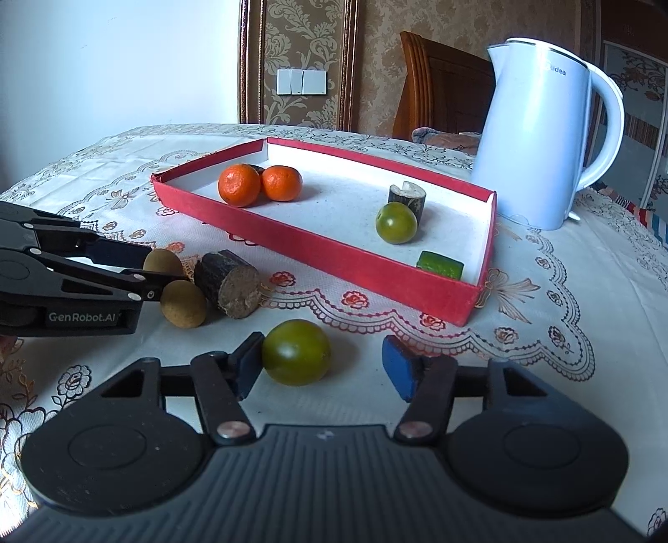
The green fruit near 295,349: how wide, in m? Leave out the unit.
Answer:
0.028
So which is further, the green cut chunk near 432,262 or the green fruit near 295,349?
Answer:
green cut chunk
